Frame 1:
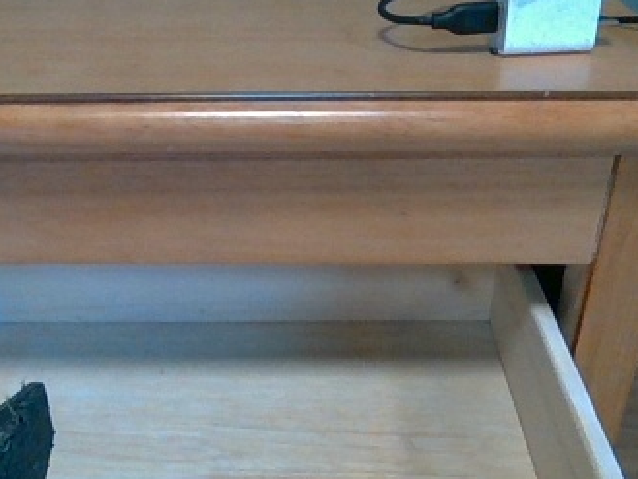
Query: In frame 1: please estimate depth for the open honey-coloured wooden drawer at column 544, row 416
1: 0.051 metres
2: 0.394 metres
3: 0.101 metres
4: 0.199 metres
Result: 2
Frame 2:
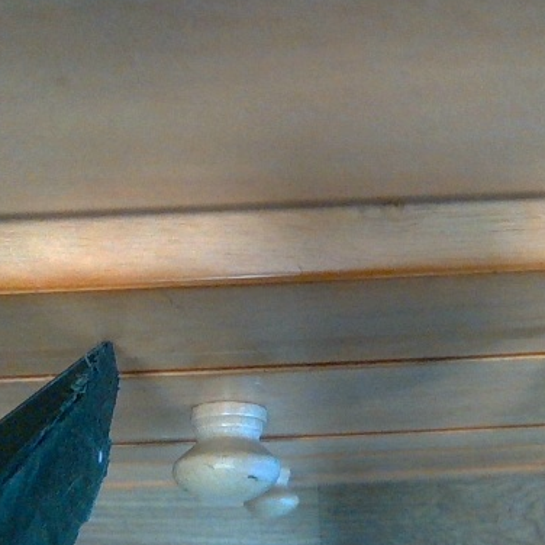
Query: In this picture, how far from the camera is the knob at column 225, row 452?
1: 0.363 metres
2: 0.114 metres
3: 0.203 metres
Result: 2
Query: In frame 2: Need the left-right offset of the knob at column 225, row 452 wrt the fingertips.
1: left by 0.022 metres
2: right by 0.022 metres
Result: 1
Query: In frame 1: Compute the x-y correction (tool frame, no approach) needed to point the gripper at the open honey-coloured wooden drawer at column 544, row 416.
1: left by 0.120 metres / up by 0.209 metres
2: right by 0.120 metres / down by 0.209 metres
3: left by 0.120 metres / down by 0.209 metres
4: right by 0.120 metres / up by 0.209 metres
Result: 2
